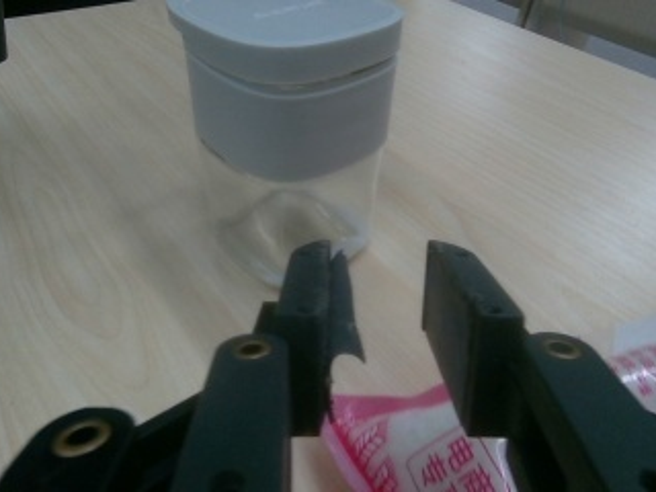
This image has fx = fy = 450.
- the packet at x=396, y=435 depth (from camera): 13.9cm
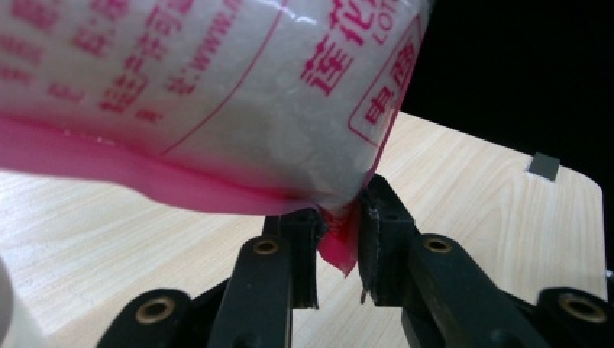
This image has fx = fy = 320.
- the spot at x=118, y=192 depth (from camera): 20.2cm
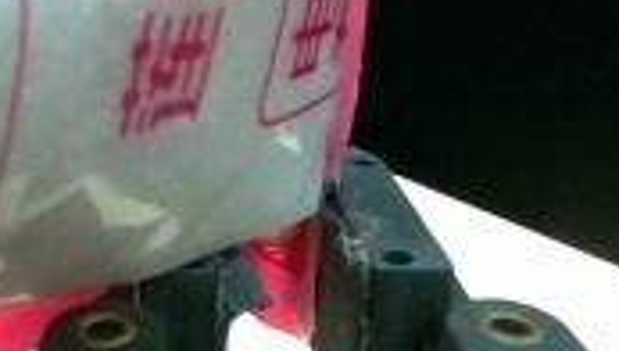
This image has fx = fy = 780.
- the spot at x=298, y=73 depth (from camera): 7.3cm
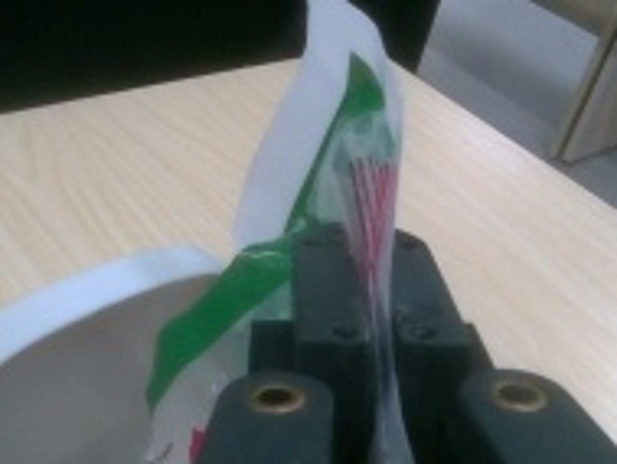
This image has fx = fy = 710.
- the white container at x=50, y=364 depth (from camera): 13.2cm
